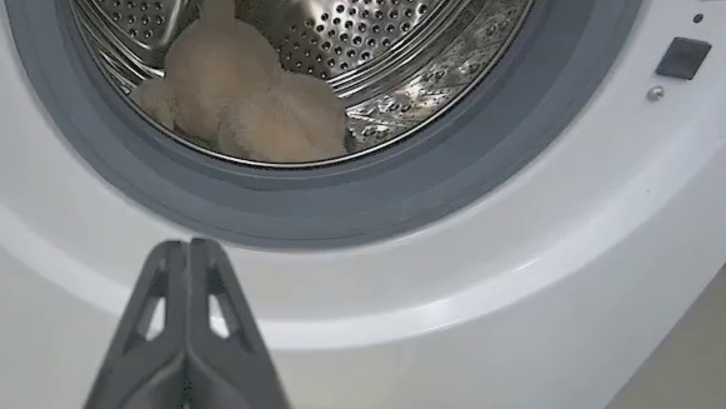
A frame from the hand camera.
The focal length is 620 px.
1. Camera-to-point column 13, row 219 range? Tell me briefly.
Around 0.364 m.
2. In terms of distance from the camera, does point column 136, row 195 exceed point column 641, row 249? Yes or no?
No.
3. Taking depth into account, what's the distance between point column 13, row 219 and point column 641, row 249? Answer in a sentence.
I'd say 0.413 m.
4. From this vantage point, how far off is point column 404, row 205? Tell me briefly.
Roughly 0.417 m from the viewpoint.
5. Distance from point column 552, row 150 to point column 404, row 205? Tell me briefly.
Roughly 0.095 m in a straight line.
